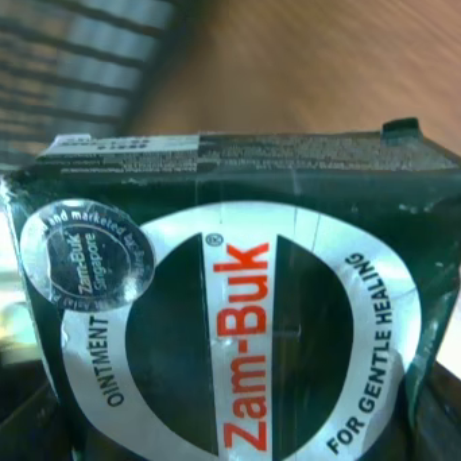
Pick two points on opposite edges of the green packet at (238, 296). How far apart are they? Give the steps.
Physical size ≈ 6.7 cm
Opposite edges: (30, 306), (458, 286)
Apparent size = sqrt((458 - 30)^2 + (306 - 286)^2) = 428 px
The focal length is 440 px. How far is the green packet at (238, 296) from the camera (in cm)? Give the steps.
Depth = focal length * physical size / apparent size = 440 * 6.7 / 428 = 6.9 cm
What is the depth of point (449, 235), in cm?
6.4
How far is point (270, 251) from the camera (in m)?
0.065
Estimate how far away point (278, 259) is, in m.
0.065
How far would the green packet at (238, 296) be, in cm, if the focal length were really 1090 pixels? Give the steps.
Depth = focal length * physical size / apparent size = 1090 * 6.7 / 428 = 17.1 cm
